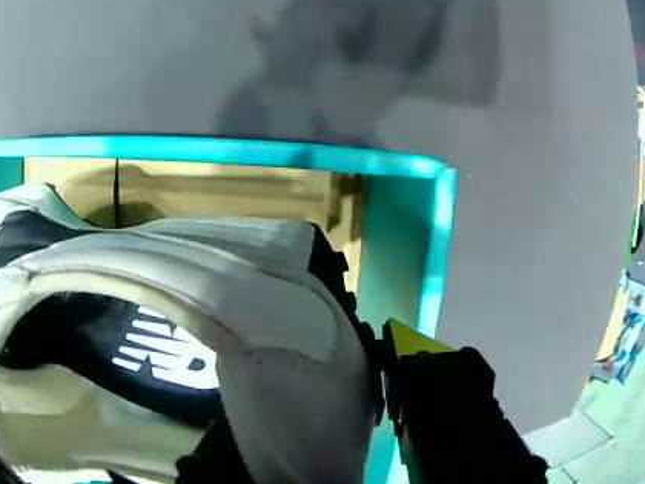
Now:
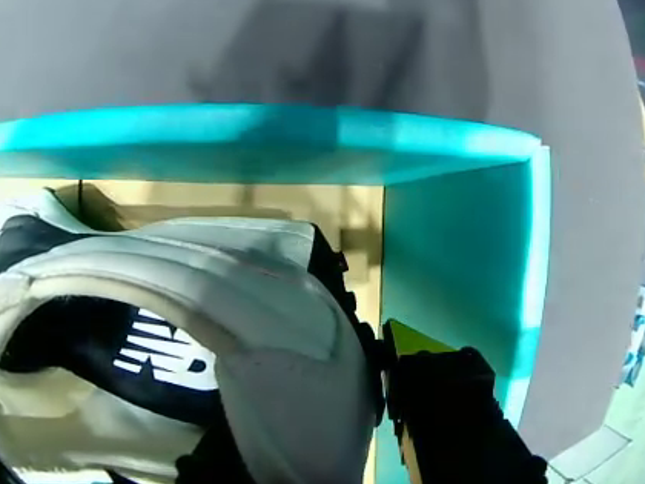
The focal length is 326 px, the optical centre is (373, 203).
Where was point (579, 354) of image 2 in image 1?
[548, 344]
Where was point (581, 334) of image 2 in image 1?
[550, 326]
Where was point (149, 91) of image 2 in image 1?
[174, 94]
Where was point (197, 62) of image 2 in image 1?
[215, 70]
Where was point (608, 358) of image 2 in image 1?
[580, 353]
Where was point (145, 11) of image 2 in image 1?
[168, 21]
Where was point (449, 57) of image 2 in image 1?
[437, 68]
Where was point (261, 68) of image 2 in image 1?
[269, 77]
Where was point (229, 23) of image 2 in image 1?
[242, 36]
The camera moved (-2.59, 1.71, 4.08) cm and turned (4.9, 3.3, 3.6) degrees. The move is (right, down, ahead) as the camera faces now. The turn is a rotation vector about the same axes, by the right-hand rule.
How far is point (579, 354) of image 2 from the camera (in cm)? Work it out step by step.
In image 1: (548, 344)
Lens distortion: too large to triangulate
Depth ≈ 27.9 cm
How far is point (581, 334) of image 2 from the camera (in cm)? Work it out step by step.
In image 1: (550, 326)
Lens distortion: too large to triangulate
Depth ≈ 27.8 cm
